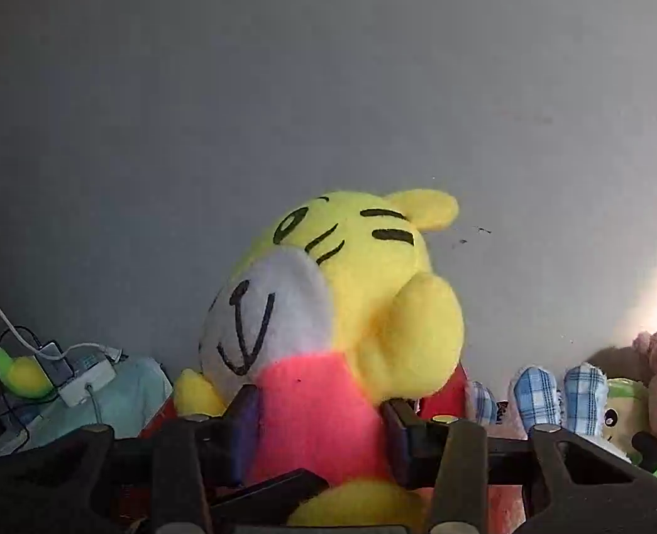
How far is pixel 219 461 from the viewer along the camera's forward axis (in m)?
0.089

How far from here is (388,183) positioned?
0.414 meters

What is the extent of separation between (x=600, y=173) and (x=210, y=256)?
0.441 m

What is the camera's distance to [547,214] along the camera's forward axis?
1.166 ft

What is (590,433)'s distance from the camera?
0.743ft

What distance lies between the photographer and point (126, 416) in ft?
1.967

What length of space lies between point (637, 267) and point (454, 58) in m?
0.229

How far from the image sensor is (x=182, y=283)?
2.023 ft

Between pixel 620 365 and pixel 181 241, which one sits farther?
pixel 181 241

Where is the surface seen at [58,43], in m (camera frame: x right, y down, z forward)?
(-0.381, -0.322, 0.527)

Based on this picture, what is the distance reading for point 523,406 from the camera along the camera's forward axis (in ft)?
0.824

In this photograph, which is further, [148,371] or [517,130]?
[148,371]

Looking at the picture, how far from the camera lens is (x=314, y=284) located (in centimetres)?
16.0

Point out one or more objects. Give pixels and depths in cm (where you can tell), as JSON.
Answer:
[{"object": "tiger plush", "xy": [353, 276]}, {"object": "green toy", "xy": [623, 409], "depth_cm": 25.8}, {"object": "charger", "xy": [83, 377], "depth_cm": 64.0}]

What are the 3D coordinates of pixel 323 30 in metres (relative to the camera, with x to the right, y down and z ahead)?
(-0.004, -0.207, 0.372)

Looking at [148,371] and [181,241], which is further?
[148,371]

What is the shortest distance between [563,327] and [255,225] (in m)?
0.335

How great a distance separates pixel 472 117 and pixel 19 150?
749 millimetres
